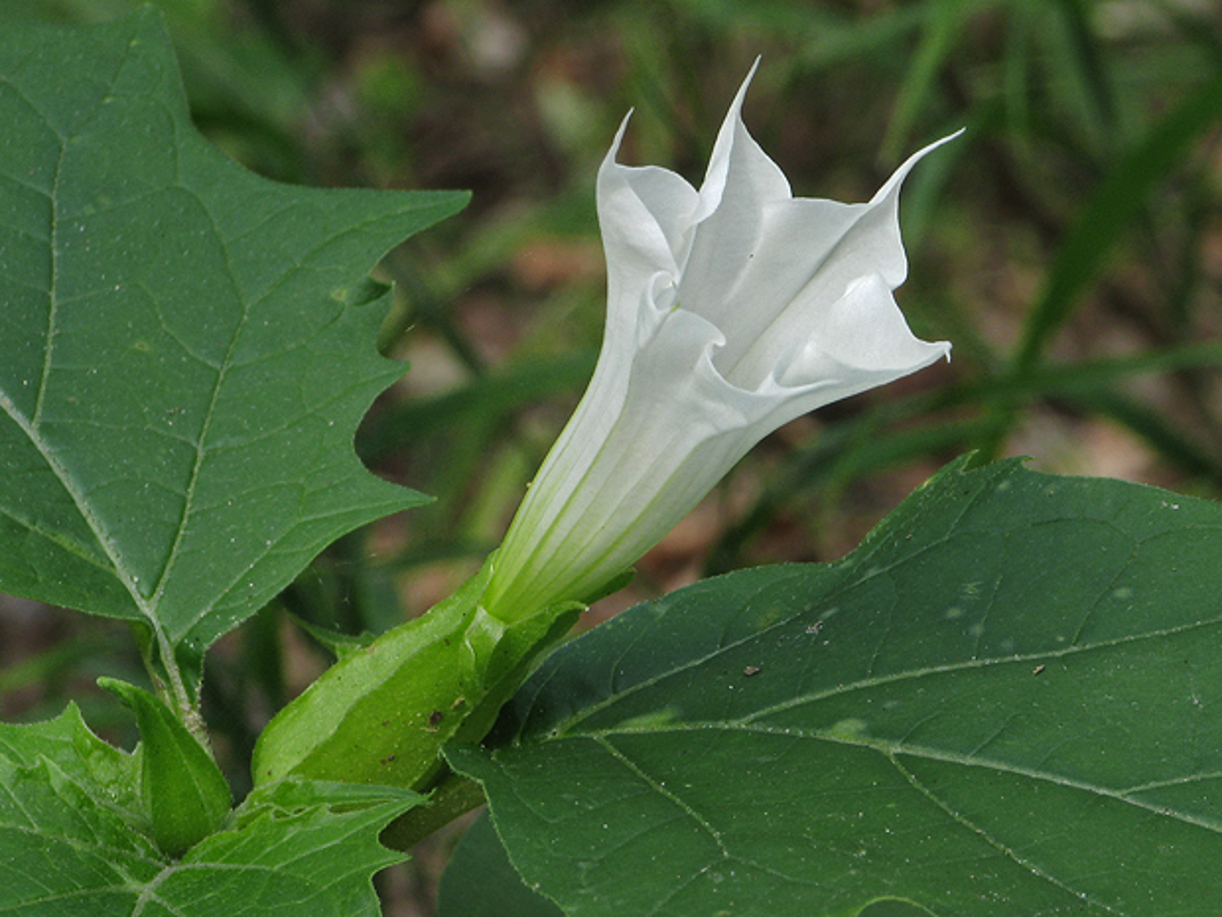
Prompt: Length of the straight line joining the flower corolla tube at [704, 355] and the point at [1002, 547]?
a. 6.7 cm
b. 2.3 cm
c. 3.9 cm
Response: c

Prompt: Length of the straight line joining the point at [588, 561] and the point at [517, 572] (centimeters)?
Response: 0.6 cm

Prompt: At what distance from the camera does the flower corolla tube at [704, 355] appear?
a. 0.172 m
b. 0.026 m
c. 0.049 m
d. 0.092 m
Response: a

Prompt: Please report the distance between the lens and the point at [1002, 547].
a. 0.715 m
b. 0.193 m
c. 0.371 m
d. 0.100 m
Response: b

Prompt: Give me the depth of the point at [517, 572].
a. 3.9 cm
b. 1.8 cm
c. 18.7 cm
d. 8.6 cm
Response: c

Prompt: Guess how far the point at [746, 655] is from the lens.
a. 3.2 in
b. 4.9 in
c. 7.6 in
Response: c

